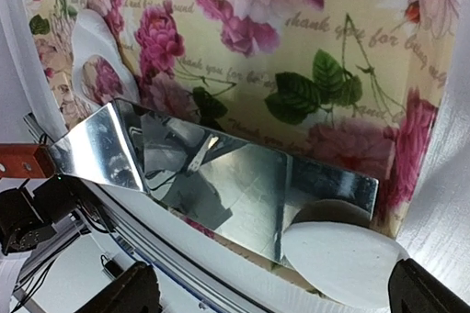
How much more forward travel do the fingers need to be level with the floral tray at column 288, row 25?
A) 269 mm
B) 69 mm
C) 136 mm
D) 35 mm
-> D
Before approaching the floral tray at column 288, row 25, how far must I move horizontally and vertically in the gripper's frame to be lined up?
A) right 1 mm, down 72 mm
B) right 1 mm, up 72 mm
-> B
